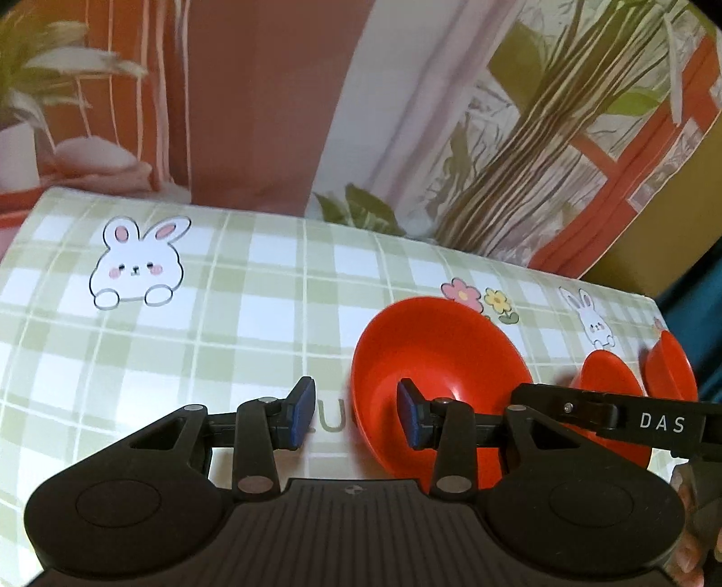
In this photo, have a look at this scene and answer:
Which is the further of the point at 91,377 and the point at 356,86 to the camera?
the point at 356,86

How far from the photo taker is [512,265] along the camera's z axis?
1.133ft

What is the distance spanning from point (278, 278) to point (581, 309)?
13.11 inches

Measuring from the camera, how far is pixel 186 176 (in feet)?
0.805

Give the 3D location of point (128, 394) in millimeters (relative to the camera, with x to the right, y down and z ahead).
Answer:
(-122, 49, 148)

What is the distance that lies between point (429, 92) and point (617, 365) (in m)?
0.258

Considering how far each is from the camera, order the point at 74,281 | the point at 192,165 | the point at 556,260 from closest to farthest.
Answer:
1. the point at 74,281
2. the point at 192,165
3. the point at 556,260

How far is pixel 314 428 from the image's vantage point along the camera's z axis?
0.174 meters

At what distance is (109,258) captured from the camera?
0.620ft

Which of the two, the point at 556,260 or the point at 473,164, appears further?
the point at 556,260

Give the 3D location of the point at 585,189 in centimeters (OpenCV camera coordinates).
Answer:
(23.3, -11.6, 27.5)

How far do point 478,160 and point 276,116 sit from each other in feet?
0.549

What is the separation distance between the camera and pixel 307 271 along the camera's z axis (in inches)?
9.39

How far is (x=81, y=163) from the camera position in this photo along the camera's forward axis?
0.196 m

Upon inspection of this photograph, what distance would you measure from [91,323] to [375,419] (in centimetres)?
17.9

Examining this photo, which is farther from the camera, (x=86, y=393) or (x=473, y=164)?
(x=473, y=164)

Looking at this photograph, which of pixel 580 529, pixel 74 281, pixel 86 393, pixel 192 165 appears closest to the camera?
pixel 580 529

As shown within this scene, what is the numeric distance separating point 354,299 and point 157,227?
158 millimetres

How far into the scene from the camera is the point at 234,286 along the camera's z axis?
21.1 cm

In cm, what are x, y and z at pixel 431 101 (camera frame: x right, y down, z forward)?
(5.3, -14.3, 20.7)

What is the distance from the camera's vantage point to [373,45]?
0.545 ft

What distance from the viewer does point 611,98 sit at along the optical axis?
7.18 inches

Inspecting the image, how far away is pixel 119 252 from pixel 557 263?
0.462m
